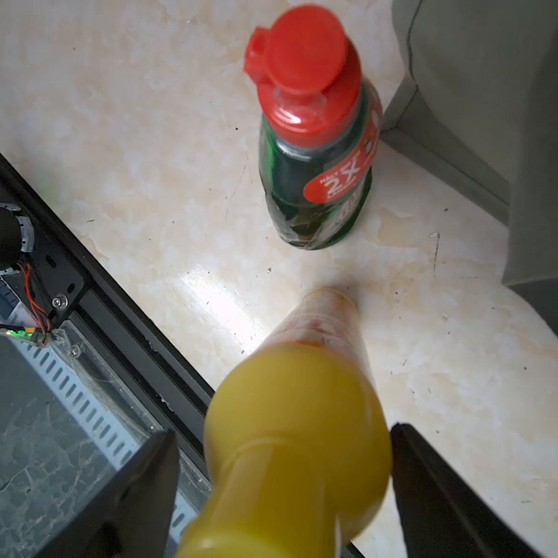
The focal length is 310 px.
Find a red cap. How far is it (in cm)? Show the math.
Position in the image: (302, 61)
Opposite edges: (259, 101), (356, 52)
Size in the image = sqrt((356 - 259)^2 + (101 - 52)^2) = 109 px
Physical size: about 3.0 cm
Depth = focal length * physical size / size in the image = 310 * 3.0 / 109 = 8.5 cm
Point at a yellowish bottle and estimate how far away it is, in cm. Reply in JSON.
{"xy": [296, 428], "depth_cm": 7.4}
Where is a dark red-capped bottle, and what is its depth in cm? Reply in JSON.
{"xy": [321, 105], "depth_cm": 8.9}
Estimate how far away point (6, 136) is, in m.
0.348
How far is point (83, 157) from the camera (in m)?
0.329
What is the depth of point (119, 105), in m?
0.319
